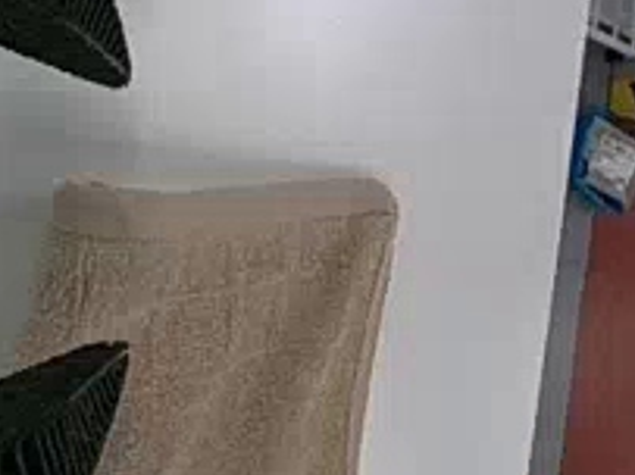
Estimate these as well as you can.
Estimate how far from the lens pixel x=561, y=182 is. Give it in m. Pixel x=561, y=182 sits about 0.418 m away.
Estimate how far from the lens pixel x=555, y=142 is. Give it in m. Pixel x=555, y=142 sits about 0.408 m away.
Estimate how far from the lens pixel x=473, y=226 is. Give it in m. Pixel x=473, y=226 sits about 0.373 m away.
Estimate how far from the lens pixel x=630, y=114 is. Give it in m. Pixel x=630, y=114 sits about 1.972 m away.
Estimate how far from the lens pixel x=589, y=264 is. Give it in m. Pixel x=589, y=264 sits about 2.071 m away.
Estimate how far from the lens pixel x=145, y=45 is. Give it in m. Pixel x=145, y=45 sits about 0.249 m away.
